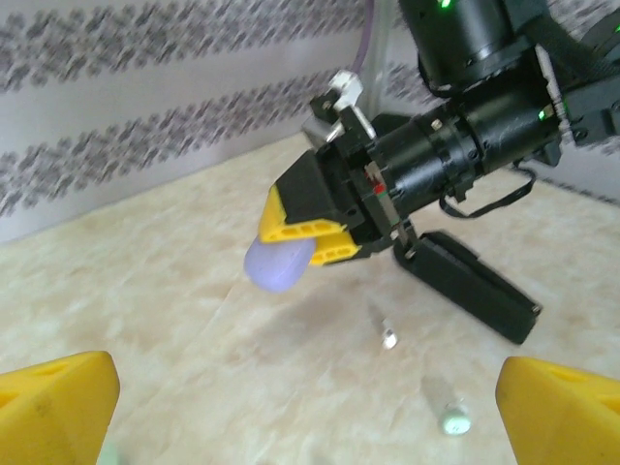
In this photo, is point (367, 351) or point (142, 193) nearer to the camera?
point (367, 351)

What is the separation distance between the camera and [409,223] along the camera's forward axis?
10.42 inches

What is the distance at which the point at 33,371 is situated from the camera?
0.254 ft

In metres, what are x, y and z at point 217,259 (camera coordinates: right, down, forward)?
(-0.100, 0.027, 0.444)

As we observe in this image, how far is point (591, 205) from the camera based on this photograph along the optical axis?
0.54m

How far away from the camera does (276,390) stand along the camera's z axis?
31.1 cm

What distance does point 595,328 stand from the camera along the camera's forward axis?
0.36 m

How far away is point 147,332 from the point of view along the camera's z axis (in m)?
0.36

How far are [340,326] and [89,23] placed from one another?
440 millimetres

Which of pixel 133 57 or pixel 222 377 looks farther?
pixel 133 57

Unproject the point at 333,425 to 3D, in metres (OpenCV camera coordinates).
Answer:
(0.023, 0.145, 0.288)

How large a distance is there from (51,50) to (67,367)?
18.56 inches

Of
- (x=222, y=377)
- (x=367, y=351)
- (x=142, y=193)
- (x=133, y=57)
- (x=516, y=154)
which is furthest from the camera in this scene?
(x=142, y=193)

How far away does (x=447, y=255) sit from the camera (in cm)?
38.9

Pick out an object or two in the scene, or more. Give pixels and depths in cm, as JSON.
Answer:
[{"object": "tabletop", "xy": [145, 291], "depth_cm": 40.2}, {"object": "lilac charging case", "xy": [279, 263], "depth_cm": 26.8}, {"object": "earbuds", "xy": [451, 418], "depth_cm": 28.1}]

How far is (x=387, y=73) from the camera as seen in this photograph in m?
0.80

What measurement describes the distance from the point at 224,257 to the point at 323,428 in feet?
0.75

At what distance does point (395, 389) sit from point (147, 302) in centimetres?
25.4
